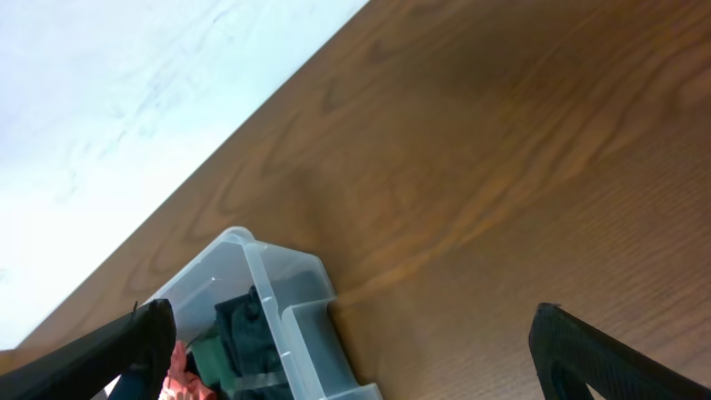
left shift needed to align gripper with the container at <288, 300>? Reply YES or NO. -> YES
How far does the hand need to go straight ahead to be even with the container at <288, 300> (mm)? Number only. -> 214
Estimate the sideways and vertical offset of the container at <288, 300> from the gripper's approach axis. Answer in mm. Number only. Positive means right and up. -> -65, -171
